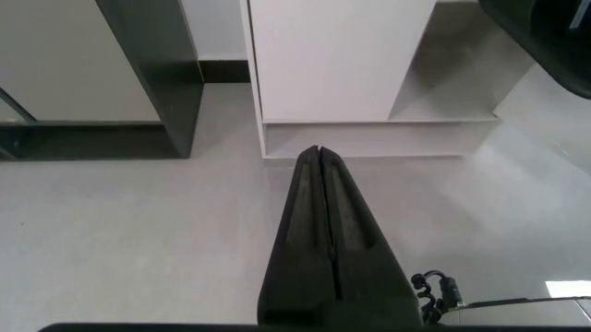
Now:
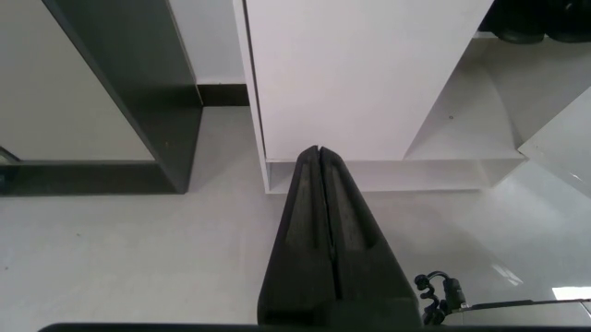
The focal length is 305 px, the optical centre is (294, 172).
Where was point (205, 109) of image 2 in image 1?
[206, 85]
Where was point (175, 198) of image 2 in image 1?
[179, 164]
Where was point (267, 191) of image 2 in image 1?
[264, 155]
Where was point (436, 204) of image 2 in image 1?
[421, 168]
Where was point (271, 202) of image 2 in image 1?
[267, 168]
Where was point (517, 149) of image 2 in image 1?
[492, 112]
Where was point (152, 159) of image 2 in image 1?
[159, 119]
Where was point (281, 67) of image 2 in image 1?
[275, 24]
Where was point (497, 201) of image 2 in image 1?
[477, 166]
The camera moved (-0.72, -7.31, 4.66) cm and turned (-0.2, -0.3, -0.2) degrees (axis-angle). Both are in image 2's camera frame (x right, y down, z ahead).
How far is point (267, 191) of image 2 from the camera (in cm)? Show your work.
In image 1: (264, 155)
Lens distortion: small
With the camera's turn undone = (264, 155) rotated by (0.2, 0.3, 0.2) degrees = (266, 154)
Parallax in y = 154 - 191 = -37 px
Pixels from centre = 154 - 172 = -18 px
Depth = (focal length * move down - pixels from centre * move ahead) / parallax = (305 * (-7.31) - (-18) * 4.66) / (-37) = (-2229.55 - (-83.88)) / (-37) = -2145.67 / (-37) = 58.0 cm
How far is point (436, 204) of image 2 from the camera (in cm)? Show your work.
In image 1: (421, 168)
Lens distortion: small
With the camera's turn undone = (421, 168) rotated by (0.2, 0.3, 0.2) degrees = (423, 167)
Parallax in y = 167 - 204 = -37 px
Pixels from centre = 167 - 172 = -5 px
Depth = (focal length * move down - pixels from centre * move ahead) / parallax = (305 * (-7.31) - (-5) * 4.66) / (-37) = (-2229.55 - (-23.3)) / (-37) = -2206.25 / (-37) = 59.6 cm
